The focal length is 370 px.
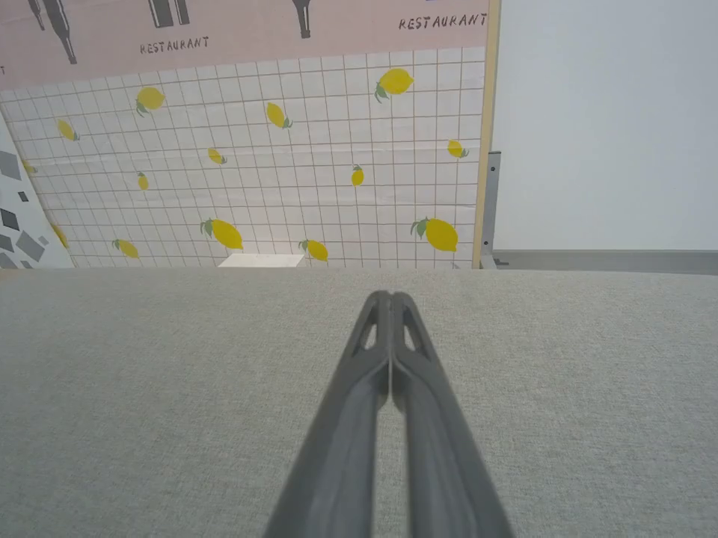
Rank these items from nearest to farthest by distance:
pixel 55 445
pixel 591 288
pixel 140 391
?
1. pixel 55 445
2. pixel 140 391
3. pixel 591 288

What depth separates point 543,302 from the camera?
1.177 ft

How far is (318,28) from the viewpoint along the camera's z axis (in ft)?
2.538

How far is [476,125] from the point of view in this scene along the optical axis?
0.801m

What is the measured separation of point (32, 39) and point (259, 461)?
1.196 m

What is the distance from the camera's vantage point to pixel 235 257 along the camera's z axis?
1071 millimetres

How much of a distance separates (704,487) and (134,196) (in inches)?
48.55

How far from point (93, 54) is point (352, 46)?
62.8 cm

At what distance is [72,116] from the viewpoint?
0.972 meters

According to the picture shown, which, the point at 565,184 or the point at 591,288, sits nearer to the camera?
the point at 591,288

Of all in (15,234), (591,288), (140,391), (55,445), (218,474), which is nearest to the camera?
(218,474)

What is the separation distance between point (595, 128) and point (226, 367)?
40.39 inches

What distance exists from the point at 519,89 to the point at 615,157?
0.312 m

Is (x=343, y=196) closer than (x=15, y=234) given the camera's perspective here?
Yes

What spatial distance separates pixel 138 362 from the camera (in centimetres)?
32.3

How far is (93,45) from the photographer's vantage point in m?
0.873

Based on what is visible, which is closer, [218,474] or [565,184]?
[218,474]

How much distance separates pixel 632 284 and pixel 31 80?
4.455 ft

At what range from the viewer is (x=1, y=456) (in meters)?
0.251

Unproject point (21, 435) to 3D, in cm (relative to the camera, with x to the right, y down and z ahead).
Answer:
(-24.1, 11.9, 26.6)

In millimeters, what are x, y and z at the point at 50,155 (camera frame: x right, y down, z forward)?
(-856, -315, 1041)

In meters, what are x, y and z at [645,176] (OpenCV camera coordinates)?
(0.761, -0.245, 0.930)

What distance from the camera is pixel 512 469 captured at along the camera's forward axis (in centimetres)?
20.9
